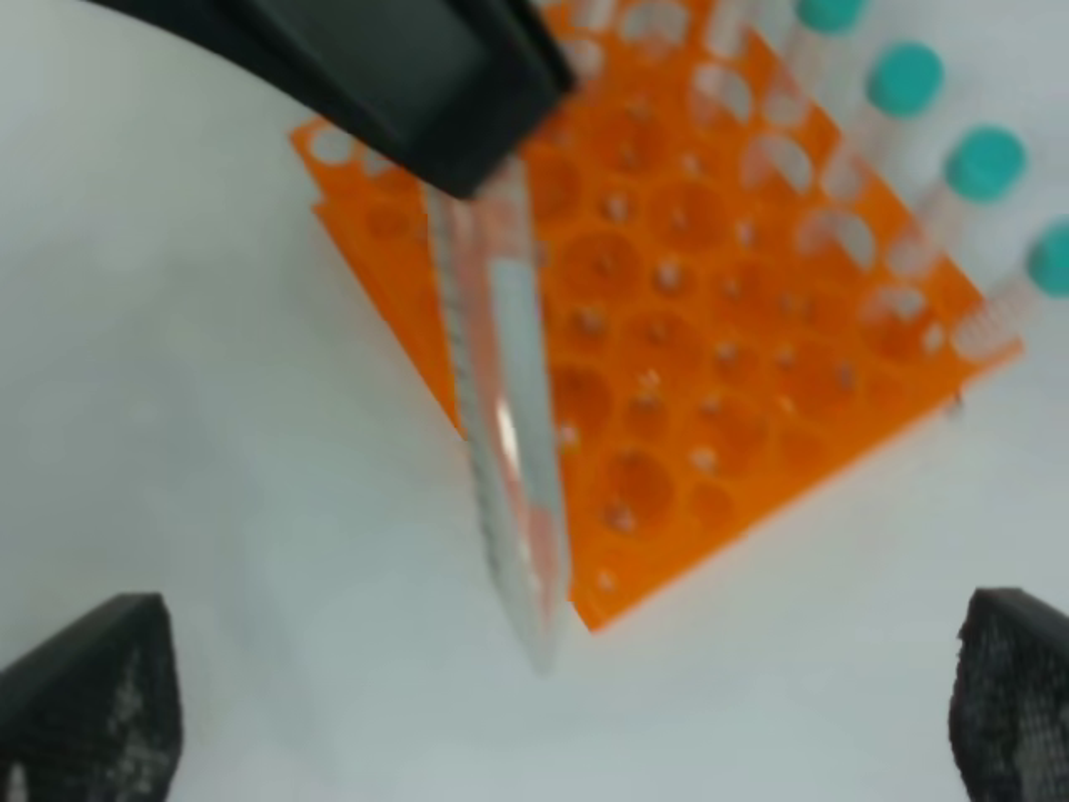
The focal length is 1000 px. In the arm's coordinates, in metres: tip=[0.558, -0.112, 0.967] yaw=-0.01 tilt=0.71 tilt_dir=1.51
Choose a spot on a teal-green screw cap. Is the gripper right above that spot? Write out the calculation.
Teal-green screw cap: pixel (986, 166)
Where the gripper would land: (515, 717)
Offset right in the image ≈ 0.133 m
Offset up in the image ≈ 0.148 m
Image right, in the arm's axes = (cos(yaw), sin(yaw)) = (cos(-0.01), sin(-0.01)) = (1.000, -0.010)
Image up, in the arm's axes = (-sin(yaw), cos(yaw)) = (0.010, 1.000)
Move = offset right × image right + offset up × image up = 0.133 × (1.000, -0.010) + 0.148 × (0.010, 1.000) = (0.134, 0.147) m
Goal = tip + move = (0.558, -0.112) + (0.134, 0.147) = (0.692, 0.035) m
Distance to move = √(0.134² + 0.147²) = 0.199 m
Lined up (within 0.02 m)? 0.199 ≥ 0.02, so no
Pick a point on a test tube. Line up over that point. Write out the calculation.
Test tube: pixel (1008, 313)
Where the gripper would land: (515, 717)
Offset right in the image ≈ 0.156 m
Offset up in the image ≈ 0.122 m
Image right, in the arm's axes = (cos(yaw), sin(yaw)) = (cos(-0.01), sin(-0.01)) = (1.000, -0.010)
Image up, in the arm's axes = (-sin(yaw), cos(yaw)) = (0.010, 1.000)
Move = offset right × image right + offset up × image up = 0.156 × (1.000, -0.010) + 0.122 × (0.010, 1.000) = (0.157, 0.120) m
Goal = tip + move = (0.558, -0.112) + (0.157, 0.120) = (0.715, 0.008) m
Distance to move = √(0.157² + 0.120²) = 0.198 m
Lined up before moving (within 0.02 m)? 0.198 ≥ 0.02, so no
